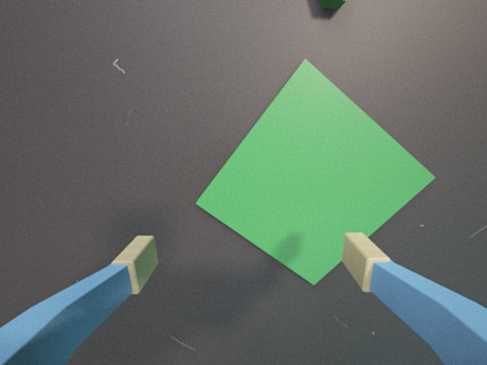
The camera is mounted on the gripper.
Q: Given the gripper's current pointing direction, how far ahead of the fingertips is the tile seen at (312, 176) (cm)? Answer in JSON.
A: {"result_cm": 3.6}
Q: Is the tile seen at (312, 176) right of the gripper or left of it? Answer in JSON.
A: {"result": "right"}
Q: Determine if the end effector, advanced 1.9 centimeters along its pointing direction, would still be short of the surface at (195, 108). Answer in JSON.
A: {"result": true}
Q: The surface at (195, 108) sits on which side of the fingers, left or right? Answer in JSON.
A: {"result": "left"}
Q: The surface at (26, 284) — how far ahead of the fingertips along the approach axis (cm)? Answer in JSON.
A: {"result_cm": 5.0}
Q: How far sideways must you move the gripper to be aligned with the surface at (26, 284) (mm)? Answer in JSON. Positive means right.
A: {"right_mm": -182}
